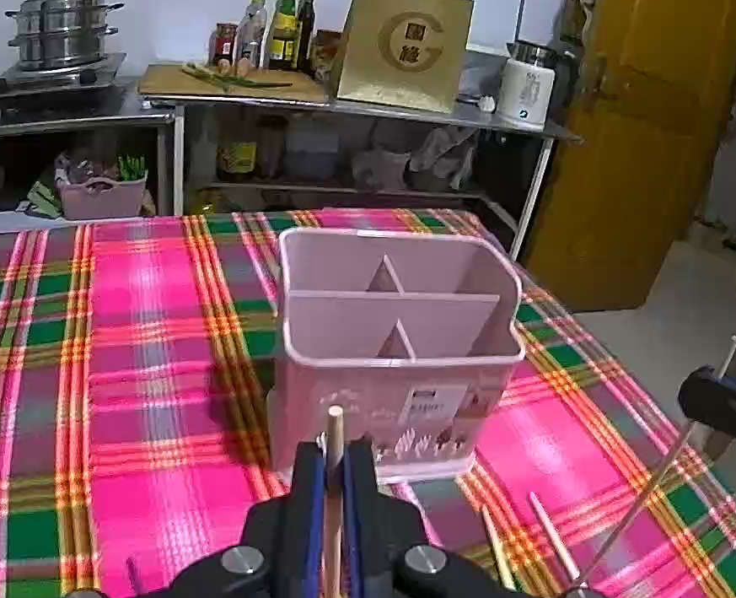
Is the surface at (176, 29) set back farther from the camera than the surface at (717, 202)? (yes/no) -> no
depth of the surface at (523, 382)
Report lengths in meters. A rough figure will do. Just the number. -> 0.5
The surface at (629, 59) farther than the surface at (147, 243) by, in meters? A rough figure will do. Just the number. -> 0.8
Which one's nearer, the surface at (291, 160) or the surface at (236, 496)? -> surface at (236, 496)
So how far is the surface at (291, 160) from the surface at (717, 202), in meters? A rough figure will do. Just the number. -> 3.2
How far is the surface at (147, 243) located from the surface at (176, 29), in meters? A rough figure will do. Just the number. -> 1.1
